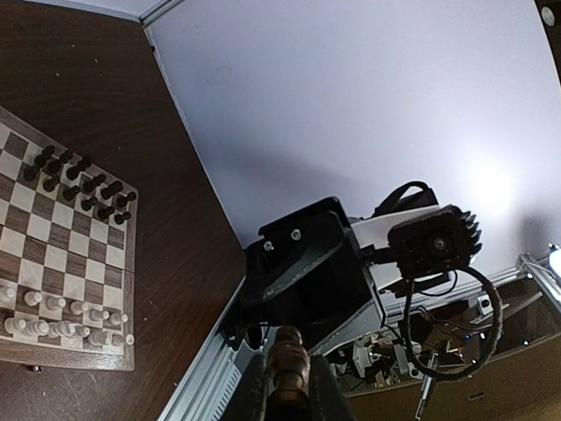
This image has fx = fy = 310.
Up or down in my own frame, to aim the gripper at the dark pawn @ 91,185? down
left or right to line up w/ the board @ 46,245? left
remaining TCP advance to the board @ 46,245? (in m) 0.186 meters
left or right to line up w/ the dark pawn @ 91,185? left
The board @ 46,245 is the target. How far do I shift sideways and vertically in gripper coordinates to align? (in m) 0.288 meters left / 0.079 meters down
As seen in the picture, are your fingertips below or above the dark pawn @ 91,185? below
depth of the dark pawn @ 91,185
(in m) 0.378 meters
